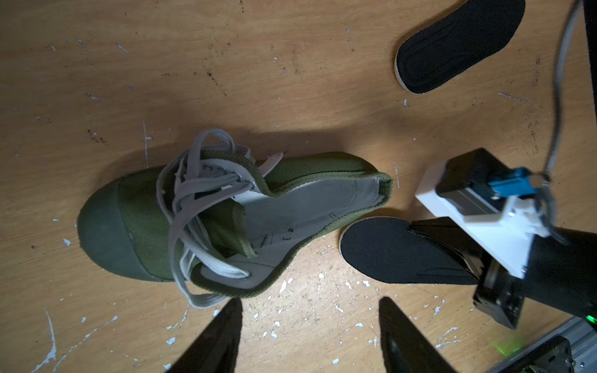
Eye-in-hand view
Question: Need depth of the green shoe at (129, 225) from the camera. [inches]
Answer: 6.4 inches

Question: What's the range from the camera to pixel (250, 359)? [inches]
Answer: 9.3 inches

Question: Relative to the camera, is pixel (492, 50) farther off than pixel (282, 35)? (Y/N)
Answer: Y

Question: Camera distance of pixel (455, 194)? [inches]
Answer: 5.5 inches

